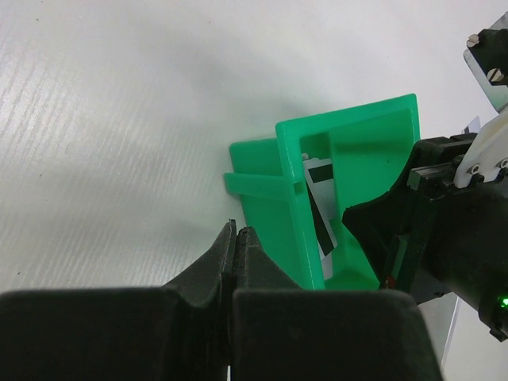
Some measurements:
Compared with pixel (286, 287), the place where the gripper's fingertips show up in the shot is higher.
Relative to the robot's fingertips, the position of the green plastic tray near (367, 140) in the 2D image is higher.
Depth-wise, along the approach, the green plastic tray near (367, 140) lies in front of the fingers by 102 millimeters.
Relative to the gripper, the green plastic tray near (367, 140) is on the right.
